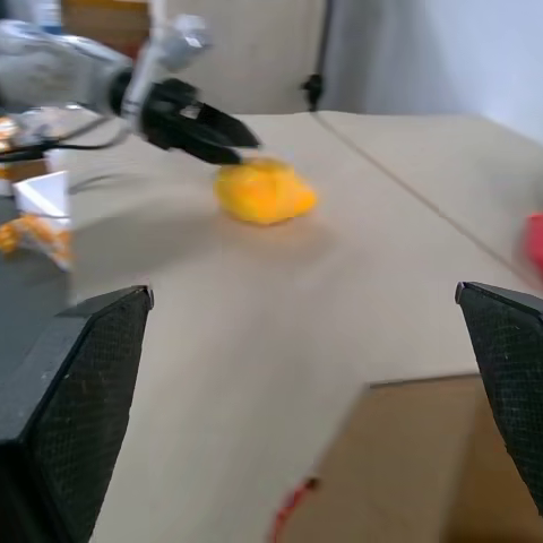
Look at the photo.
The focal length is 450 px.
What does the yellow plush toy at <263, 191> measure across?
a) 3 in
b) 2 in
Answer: a)
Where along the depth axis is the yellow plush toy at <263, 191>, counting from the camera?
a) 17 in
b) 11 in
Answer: a)
